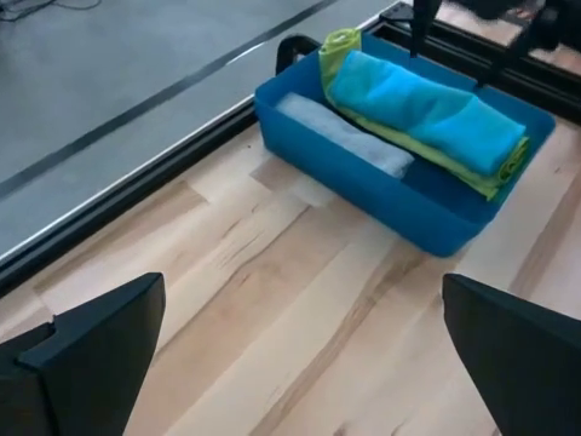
**Does a rightward nudge carry the turquoise towel seen at (438, 113) away from the centre or toward the centre of the image?
(A) away from the centre
(B) toward the centre**
(A) away from the centre

**Would the turquoise towel seen at (438, 113) be in the half of this photo touching the neighbouring image if the neighbour went on the left?
(A) no
(B) yes**
(A) no

